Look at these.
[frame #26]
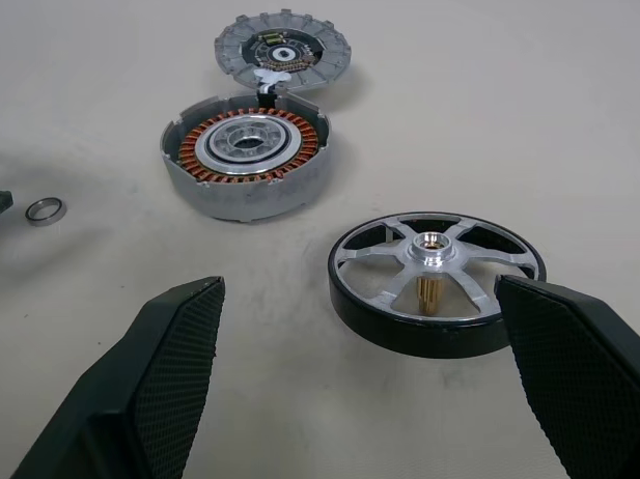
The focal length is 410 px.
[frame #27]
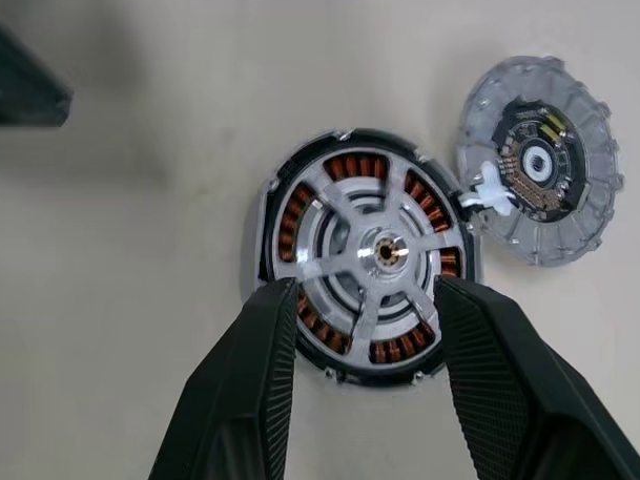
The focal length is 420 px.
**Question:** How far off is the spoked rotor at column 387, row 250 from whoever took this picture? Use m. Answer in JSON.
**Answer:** {"result_m": 0.154}

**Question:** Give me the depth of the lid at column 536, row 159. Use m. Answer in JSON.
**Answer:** {"result_m": 0.187}

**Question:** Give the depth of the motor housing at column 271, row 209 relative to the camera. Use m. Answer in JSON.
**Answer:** {"result_m": 0.136}

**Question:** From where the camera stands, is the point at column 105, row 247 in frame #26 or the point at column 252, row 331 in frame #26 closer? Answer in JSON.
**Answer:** {"result": "point at column 252, row 331 in frame #26"}

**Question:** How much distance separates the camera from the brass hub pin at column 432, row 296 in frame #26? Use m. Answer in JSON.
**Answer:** {"result_m": 0.165}

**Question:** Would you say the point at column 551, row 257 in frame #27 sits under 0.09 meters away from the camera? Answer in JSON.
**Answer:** {"result": false}

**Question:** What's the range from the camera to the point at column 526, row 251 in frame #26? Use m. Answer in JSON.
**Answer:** {"result_m": 0.165}

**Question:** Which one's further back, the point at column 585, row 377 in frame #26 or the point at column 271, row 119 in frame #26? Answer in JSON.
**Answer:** {"result": "point at column 271, row 119 in frame #26"}

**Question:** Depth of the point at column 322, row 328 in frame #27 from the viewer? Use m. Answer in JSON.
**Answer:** {"result_m": 0.138}

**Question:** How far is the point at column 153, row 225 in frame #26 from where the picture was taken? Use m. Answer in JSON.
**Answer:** {"result_m": 0.219}

